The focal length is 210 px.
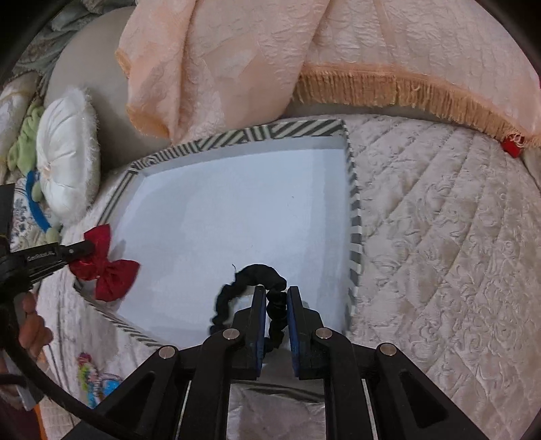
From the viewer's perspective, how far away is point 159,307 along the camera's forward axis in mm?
168

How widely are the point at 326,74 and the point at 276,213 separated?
0.185 meters

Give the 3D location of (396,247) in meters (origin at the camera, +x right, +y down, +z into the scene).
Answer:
(0.094, 0.005, 0.138)

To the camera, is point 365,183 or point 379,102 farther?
point 379,102

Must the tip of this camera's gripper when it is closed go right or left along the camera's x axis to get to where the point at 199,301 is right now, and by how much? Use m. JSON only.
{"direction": "left", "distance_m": 0.061}

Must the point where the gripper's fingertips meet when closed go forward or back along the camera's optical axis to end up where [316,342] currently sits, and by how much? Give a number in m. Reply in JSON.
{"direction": "back", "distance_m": 0.056}

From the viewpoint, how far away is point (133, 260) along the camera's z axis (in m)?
0.210

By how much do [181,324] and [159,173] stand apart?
249mm

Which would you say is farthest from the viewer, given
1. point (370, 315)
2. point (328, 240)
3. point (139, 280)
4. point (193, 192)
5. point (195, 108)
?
point (195, 108)

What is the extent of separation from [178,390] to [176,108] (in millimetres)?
358

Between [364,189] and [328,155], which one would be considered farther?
[328,155]

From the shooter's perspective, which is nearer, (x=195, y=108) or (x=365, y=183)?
(x=365, y=183)

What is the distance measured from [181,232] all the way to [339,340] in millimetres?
186

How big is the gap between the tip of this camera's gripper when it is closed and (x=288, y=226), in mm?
65

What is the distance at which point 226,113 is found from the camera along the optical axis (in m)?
0.262

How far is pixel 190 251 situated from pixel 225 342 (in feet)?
0.443

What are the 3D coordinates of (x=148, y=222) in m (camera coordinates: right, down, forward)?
(-0.159, -0.022, 0.234)

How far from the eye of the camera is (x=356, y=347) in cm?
7.0

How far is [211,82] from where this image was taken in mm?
232

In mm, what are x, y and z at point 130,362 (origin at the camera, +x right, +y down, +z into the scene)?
(-145, 124, 148)

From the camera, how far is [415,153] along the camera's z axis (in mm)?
174

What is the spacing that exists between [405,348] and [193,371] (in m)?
0.125

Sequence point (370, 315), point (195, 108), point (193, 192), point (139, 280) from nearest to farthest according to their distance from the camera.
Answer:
point (370, 315), point (139, 280), point (193, 192), point (195, 108)

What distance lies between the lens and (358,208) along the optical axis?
0.121 metres

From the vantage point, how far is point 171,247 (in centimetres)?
19.9

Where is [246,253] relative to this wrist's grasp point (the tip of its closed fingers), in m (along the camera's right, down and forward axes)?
(-0.022, -0.026, 0.041)

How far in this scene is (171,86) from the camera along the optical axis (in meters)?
0.229
